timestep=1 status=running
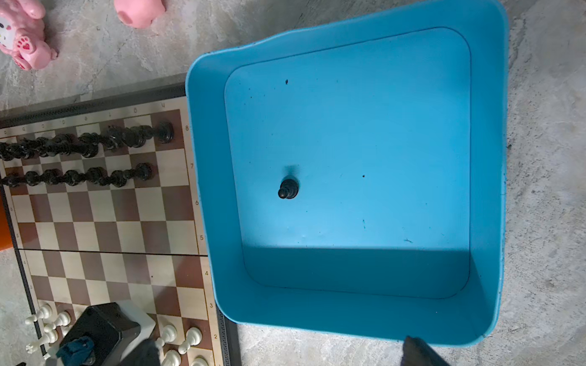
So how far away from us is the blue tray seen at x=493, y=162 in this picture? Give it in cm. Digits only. 16.3
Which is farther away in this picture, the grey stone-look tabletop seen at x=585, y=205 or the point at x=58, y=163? point at x=58, y=163
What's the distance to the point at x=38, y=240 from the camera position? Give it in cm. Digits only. 31.7
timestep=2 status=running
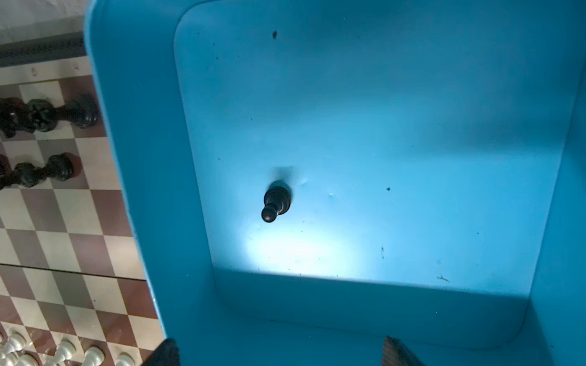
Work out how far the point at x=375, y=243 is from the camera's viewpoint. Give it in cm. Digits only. 16.2
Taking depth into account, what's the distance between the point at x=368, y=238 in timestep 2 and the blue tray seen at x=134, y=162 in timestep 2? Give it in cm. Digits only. 12.5
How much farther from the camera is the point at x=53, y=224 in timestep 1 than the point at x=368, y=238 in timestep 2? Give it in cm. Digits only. 14.4
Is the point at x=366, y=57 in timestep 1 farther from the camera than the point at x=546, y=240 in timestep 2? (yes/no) yes
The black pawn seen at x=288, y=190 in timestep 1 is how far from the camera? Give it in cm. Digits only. 22.7
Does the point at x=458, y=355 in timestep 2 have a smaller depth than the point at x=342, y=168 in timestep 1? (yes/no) yes
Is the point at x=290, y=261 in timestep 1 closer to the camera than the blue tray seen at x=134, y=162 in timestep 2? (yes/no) no
